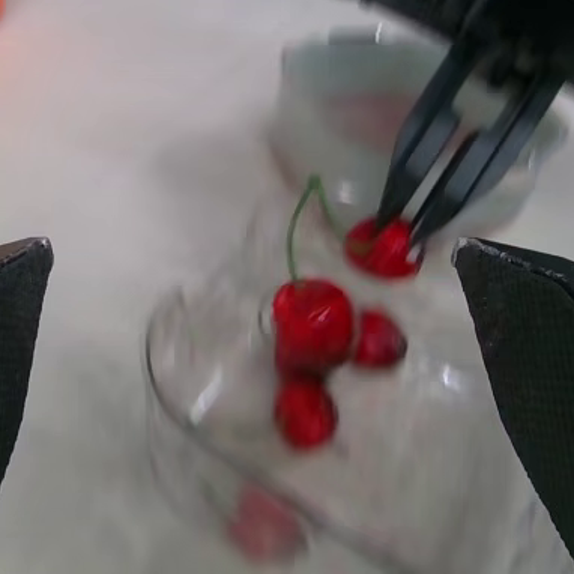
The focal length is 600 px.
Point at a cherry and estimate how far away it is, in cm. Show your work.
Pixel: (307, 415)
Opposite edges: (288, 380), (320, 444)
Size in pixels = √((320 − 288)² + (444 − 380)²) = 72 px
True size ≈ 3.0 cm
Distance from the camera = focal length × true size / size in pixels = 600 × 3.0 / 72 = 25.0 cm
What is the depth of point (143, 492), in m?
0.242
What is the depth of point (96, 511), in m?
0.234
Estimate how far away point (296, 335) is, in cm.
25.8
